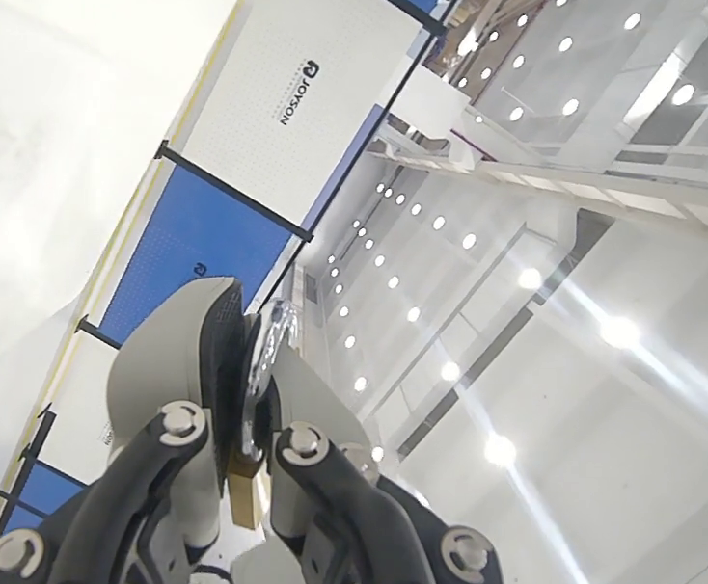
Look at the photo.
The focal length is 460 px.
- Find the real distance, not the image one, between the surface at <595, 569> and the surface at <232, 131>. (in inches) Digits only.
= 313.4
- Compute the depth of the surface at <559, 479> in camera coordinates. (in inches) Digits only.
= 316.7
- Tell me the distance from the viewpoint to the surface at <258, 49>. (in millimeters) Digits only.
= 2920
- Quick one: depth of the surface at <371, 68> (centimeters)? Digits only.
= 301.1
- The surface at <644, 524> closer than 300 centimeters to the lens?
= nope
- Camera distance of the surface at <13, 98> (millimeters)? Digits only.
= 235
